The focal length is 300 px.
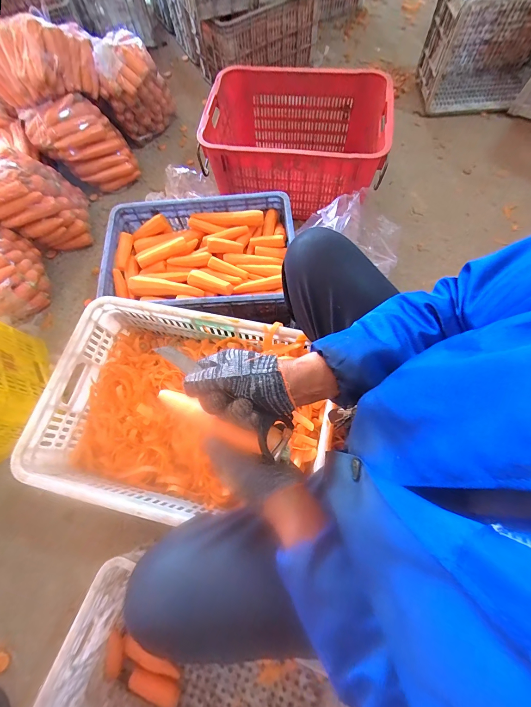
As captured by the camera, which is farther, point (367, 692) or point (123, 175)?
point (123, 175)

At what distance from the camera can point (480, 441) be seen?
191 mm

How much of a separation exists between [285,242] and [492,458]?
782 millimetres

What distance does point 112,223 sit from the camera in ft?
2.86

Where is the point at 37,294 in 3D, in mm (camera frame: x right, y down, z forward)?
(-779, -202, 1009)

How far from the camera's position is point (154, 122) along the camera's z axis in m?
1.40

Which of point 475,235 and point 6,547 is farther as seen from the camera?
point 475,235

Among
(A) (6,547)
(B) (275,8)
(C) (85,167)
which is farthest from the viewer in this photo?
(B) (275,8)

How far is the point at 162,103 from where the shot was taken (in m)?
1.37

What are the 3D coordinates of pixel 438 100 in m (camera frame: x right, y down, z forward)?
(0.891, -1.307, 1.524)

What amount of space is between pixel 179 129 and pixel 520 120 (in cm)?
166.7

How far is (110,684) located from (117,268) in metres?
1.01

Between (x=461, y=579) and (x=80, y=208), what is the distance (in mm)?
1481

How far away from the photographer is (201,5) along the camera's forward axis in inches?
51.09

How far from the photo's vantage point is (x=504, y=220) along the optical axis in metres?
1.17

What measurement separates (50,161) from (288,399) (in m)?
1.47

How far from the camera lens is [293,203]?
1110mm

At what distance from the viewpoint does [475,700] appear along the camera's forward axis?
0.531 ft

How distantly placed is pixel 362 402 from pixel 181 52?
2.46 m

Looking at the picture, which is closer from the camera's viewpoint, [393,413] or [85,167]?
[393,413]

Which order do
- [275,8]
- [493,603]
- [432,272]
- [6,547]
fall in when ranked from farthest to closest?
1. [275,8]
2. [432,272]
3. [6,547]
4. [493,603]

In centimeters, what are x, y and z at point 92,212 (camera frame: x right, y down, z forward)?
(-75.2, -61.5, 128.6)

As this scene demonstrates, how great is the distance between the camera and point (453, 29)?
4.533ft
